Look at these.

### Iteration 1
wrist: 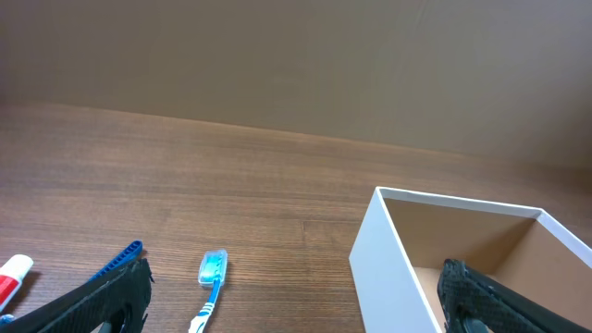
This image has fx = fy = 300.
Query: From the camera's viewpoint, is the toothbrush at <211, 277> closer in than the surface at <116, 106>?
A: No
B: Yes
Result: B

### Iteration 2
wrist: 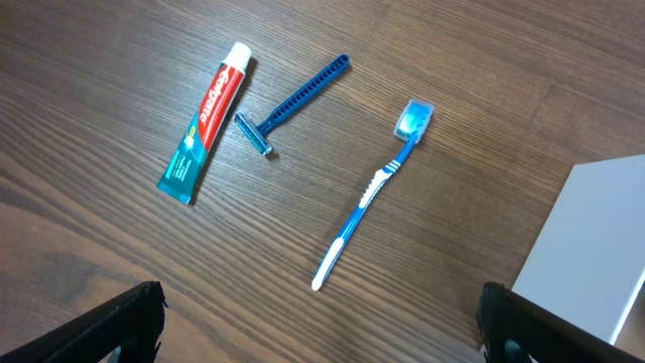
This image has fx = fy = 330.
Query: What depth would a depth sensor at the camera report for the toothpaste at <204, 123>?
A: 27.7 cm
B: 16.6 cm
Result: A
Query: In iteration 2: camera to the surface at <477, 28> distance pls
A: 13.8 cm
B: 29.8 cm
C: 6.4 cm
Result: B

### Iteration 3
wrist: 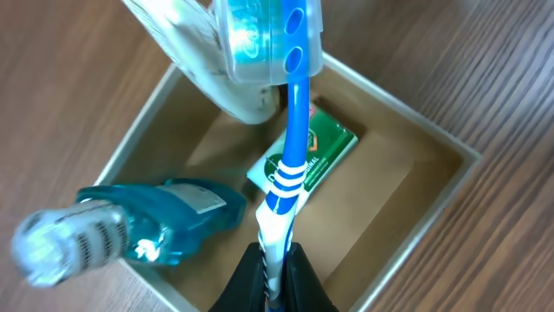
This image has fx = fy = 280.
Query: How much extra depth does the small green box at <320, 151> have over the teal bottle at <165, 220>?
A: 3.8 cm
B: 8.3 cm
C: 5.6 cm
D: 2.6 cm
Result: B
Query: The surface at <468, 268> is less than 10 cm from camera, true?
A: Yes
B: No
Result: B
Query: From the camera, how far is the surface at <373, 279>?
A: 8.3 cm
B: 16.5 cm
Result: B
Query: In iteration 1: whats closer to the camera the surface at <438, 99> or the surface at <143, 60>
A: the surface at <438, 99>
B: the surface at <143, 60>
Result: B
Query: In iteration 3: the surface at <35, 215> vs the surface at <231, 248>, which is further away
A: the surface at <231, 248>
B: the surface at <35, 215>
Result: A
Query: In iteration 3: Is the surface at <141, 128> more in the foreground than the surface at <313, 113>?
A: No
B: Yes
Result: B
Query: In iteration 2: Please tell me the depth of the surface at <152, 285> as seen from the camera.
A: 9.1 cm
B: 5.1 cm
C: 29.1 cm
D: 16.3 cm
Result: A
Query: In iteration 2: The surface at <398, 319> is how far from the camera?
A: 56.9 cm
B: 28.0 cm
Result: B
